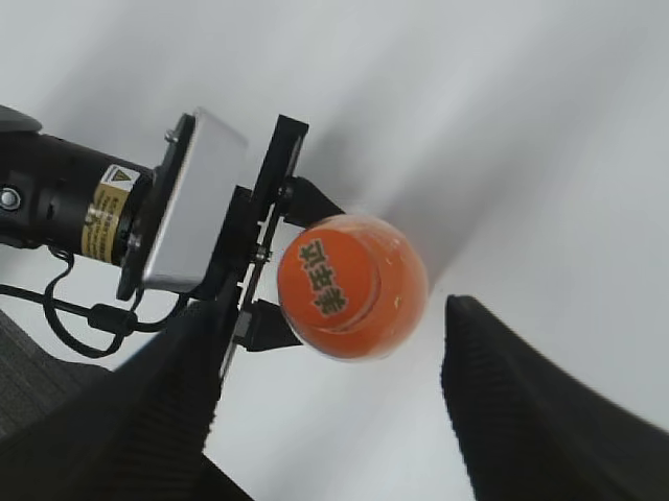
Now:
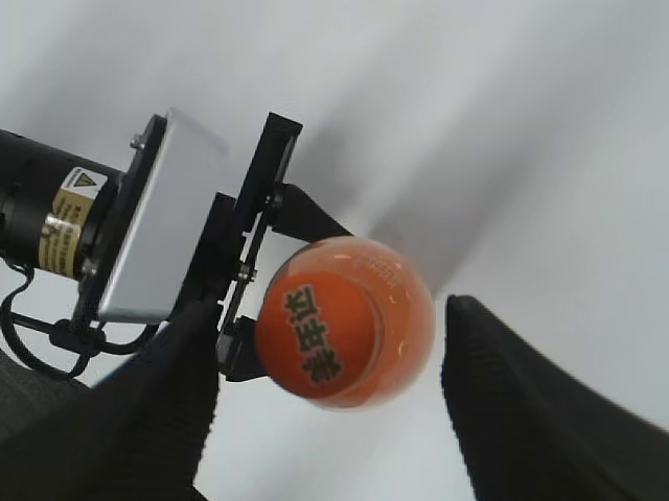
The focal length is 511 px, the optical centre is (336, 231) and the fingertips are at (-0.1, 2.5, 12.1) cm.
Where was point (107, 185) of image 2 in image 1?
[140, 179]
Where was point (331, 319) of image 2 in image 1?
[337, 265]
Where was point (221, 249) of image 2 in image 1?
[241, 232]
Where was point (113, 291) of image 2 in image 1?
[155, 259]
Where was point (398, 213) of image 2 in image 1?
[399, 208]
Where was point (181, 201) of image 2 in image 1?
[208, 187]
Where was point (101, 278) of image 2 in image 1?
[144, 250]
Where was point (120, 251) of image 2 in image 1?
[160, 225]
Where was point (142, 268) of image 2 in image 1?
[179, 241]
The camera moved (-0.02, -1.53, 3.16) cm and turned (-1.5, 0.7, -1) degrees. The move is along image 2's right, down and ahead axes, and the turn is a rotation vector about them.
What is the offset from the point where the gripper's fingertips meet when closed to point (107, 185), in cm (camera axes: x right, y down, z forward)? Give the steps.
In image 1: (140, 179)
Lens distortion: small
Without the rotation = (140, 179) rotated by (1.5, -0.7, 1) degrees = (133, 162)
Parallax in x = 133 - 107 = 26 px
Pixels from centre = 133 - 336 = -203 px
Depth = (focal length * move right - pixels from centre * move ahead) / parallax = (511 * (-0.02) - (-203) * 3.16) / 26 = (-10.22 - (-641.48)) / 26 = 631.26 / 26 = 24.3 cm
Right of the camera = (x - centre x) * depth / focal length = (107 - 336) * 24.3 / 511 = -10.9 cm
Down from the camera = (y - centre y) * depth / focal length = (185 - 231) * 24.3 / 511 = -2.2 cm
From the fingertips = (right, down, depth) - fingertips = (-10.9, -2.2, 24.3) - (-0.1, 2.5, 12.1) = (-10.8, -4.7, 12.2) cm
Would closing now pinch that exact spot? no
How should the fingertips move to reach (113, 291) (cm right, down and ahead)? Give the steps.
In image 1: (155, 259)
Lens distortion: small
Without the rotation = (155, 259) rotated by (1.5, -0.7, 1) degrees = (148, 242)
Parallax in y = 242 - 291 = -49 px
Pixels from centre = 242 - 231 = 11 px
Depth = (focal length * move down - pixels from centre * move ahead) / parallax = (511 * (-1.53) - 11 * 3.16) / (-49) = (-781.83 - 34.76) / (-49) = -816.59 / (-49) = 16.7 cm
Right of the camera = (x - centre x) * depth / focal length = (113 - 336) * 16.7 / 511 = -7.3 cm
Down from the camera = (y - centre y) * depth / focal length = (291 - 231) * 16.7 / 511 = 2.0 cm
From the fingertips = (right, down, depth) - fingertips = (-7.3, 2.0, 16.7) - (-0.1, 2.5, 12.1) = (-7.2, -0.5, 4.6) cm
Would closing now pinch that exact spot? no
